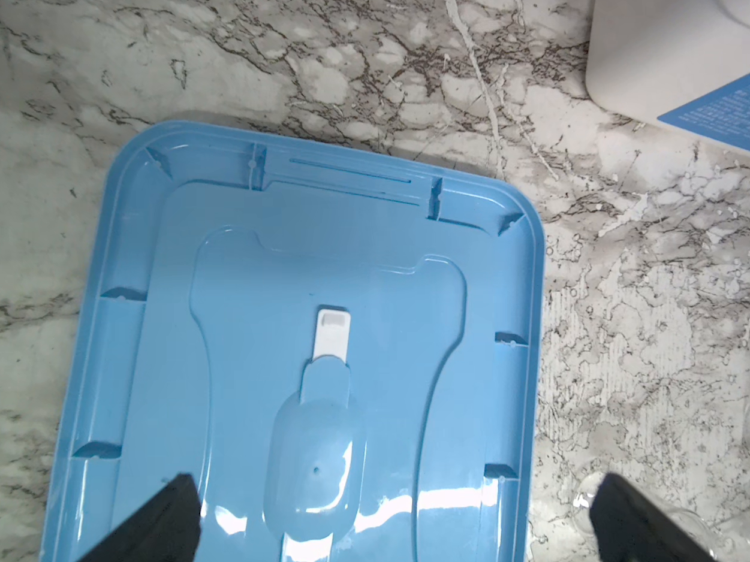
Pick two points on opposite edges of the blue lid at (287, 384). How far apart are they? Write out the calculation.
Physical span ≈ 25.2 cm
Opposite edges: (75, 352), (533, 423)
Apparent span = √((533 - 75)² + (423 - 352)²) = 463 px
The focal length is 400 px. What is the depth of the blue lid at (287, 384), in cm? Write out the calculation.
Distance = focal length × physical span / apparent span = 400 × 25.2 / 463 = 21.8 cm
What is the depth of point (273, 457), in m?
0.220
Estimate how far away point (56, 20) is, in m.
0.218
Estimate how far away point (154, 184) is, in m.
0.217
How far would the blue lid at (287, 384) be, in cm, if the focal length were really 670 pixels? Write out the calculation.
Distance = focal length × physical span / apparent span = 670 × 25.2 / 463 = 36.5 cm
